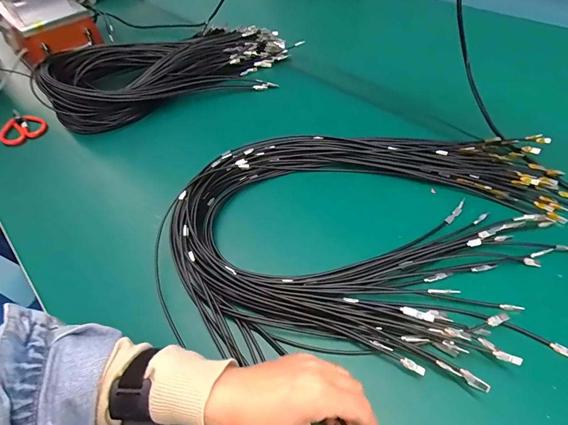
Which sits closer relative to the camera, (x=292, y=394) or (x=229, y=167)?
(x=292, y=394)

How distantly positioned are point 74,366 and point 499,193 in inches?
22.01

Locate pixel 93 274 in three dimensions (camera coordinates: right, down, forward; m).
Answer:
(-0.856, 0.279, 1.397)

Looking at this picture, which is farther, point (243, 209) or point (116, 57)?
point (116, 57)

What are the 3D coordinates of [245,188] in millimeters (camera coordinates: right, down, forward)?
(-62, -39, 494)

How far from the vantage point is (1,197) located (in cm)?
101.5

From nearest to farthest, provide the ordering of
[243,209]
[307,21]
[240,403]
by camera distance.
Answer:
1. [240,403]
2. [243,209]
3. [307,21]

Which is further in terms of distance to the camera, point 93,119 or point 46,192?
point 46,192

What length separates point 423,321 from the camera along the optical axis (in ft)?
1.08

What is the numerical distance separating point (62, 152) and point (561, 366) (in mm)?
1046

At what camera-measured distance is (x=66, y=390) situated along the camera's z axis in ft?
0.85

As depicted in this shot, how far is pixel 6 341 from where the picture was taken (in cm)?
26.0

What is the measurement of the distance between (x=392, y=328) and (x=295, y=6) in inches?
59.92

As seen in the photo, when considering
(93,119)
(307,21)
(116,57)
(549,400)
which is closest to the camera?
(549,400)

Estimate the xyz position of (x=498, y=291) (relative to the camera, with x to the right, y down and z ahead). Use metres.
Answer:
(0.255, 0.094, 0.370)

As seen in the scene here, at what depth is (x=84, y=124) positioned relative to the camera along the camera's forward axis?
600 mm

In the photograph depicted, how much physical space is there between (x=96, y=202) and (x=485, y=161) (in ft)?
3.70

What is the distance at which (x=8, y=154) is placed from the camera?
33.45 inches

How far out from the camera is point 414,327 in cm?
33.3

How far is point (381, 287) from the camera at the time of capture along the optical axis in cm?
37.2

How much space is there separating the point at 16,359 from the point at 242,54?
2.179 ft

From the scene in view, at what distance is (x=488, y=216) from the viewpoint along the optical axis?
42.9cm

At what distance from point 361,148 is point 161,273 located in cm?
35.0
